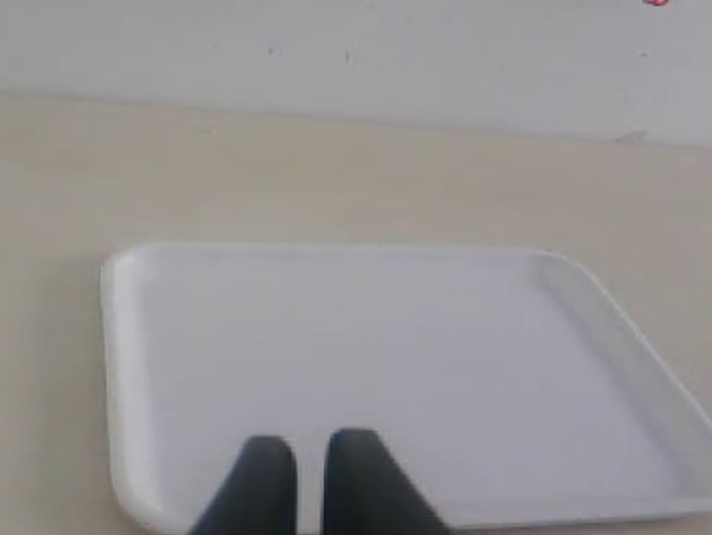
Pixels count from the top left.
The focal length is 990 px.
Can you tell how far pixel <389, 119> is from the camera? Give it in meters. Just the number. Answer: 0.706
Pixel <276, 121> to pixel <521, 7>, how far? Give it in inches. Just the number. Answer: 7.1
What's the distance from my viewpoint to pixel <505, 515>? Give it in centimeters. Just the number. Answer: 38.5
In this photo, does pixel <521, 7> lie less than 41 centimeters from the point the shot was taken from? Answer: nope
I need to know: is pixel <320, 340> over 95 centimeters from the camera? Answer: nope
